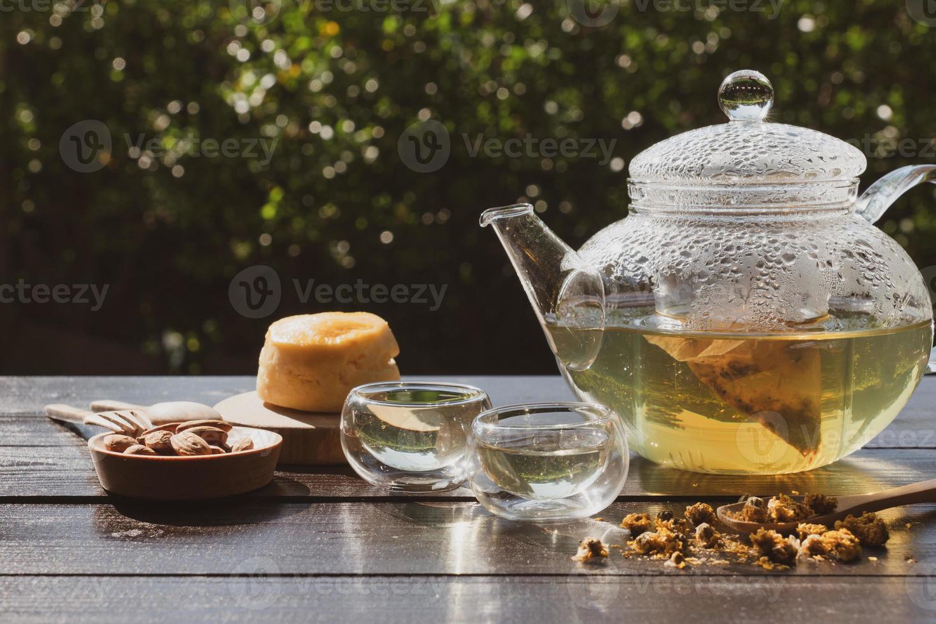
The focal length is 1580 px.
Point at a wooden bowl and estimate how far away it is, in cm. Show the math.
Pixel: (189, 470)
Edge pixels: (97, 475), (275, 464)
Size in pixels = sqrt((275 - 97)^2 + (475 - 464)^2) = 178 px
Actual size: about 7.2 cm
Distance = focal length * actual size / size in pixels = 1580 * 7.2 / 178 = 63.9 cm
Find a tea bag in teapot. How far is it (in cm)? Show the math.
Pixel: (760, 382)
Edge pixels: (646, 335), (818, 412)
Size in pixels = sqrt((818 - 646)^2 + (412 - 335)^2) = 188 px
Actual size: about 7.7 cm
Distance = focal length * actual size / size in pixels = 1580 * 7.7 / 188 = 64.7 cm
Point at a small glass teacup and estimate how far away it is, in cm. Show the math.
Pixel: (547, 460)
Edge pixels: (473, 467), (628, 456)
Size in pixels = sqrt((628 - 473)^2 + (467 - 456)^2) = 155 px
Actual size: about 6.1 cm
Distance = focal length * actual size / size in pixels = 1580 * 6.1 / 155 = 62.2 cm
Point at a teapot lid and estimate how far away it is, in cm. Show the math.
Pixel: (746, 159)
Edge pixels: (631, 163), (864, 155)
Size in pixels = sqrt((864 - 631)^2 + (163 - 155)^2) = 233 px
Actual size: about 9.8 cm
Distance = focal length * actual size / size in pixels = 1580 * 9.8 / 233 = 66.5 cm
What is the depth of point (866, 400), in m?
0.658
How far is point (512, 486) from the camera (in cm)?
61.8
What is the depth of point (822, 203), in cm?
66.5
